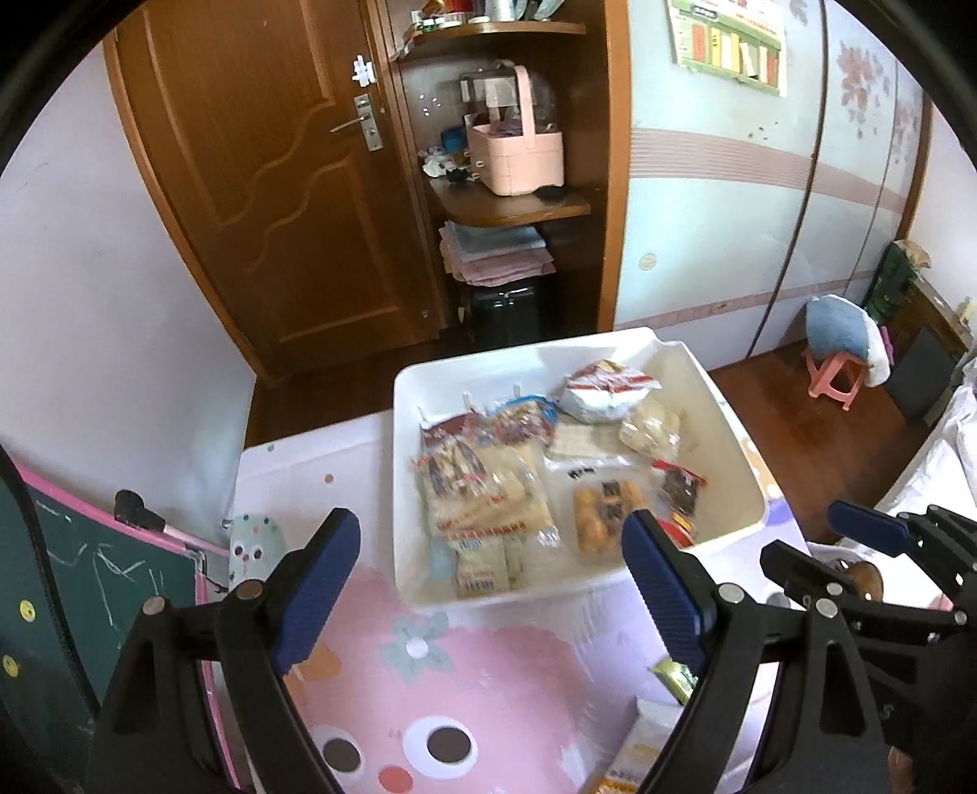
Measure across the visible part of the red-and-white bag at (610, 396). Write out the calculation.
Physical size ≈ 6.5 cm
Opposite edges: (585, 367), (626, 415)
Apparent size = √((626 − 585)² + (415 − 367)²) = 63 px
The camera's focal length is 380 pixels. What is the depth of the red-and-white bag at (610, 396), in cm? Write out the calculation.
Distance from the camera = focal length × physical size / apparent size = 380 × 6.5 / 63 = 39.2 cm
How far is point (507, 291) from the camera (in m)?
1.055
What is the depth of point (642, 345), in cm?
40.4
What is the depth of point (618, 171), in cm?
59.0
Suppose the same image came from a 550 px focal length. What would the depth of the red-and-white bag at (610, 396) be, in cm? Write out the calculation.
Distance from the camera = focal length × physical size / apparent size = 550 × 6.5 / 63 = 56.7 cm
